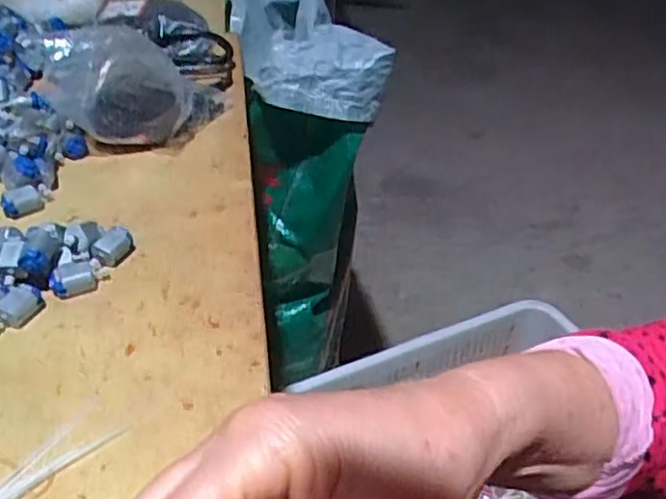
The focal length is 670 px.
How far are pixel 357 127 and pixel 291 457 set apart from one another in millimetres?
583

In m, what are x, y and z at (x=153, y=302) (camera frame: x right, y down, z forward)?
(-0.118, 0.035, 0.439)

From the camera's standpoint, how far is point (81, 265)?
44.8 cm

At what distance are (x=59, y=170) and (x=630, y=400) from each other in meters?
0.464

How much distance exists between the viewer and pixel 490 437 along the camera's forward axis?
219mm

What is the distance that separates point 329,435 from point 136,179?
409 millimetres

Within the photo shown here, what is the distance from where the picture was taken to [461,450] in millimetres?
208

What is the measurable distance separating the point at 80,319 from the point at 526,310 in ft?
2.602

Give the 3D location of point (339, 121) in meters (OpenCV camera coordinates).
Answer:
(0.007, -0.138, 0.729)

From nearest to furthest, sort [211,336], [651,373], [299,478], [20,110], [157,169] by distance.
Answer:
[299,478], [651,373], [211,336], [157,169], [20,110]

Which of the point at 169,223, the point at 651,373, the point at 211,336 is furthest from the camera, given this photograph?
the point at 169,223

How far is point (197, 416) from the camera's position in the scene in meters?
0.365

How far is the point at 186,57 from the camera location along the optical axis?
70.8 cm

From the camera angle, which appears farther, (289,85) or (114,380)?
(289,85)

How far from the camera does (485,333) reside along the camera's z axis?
3.491 ft

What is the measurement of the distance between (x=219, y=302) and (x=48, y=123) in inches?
10.65

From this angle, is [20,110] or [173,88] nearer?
[173,88]

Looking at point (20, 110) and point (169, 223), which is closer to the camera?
point (169, 223)

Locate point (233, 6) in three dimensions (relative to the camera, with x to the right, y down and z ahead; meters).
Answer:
(-0.123, -0.302, 0.848)

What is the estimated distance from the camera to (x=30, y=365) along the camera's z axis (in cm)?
39.9

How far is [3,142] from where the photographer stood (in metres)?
0.532

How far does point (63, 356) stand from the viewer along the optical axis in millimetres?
403

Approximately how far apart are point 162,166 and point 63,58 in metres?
0.118
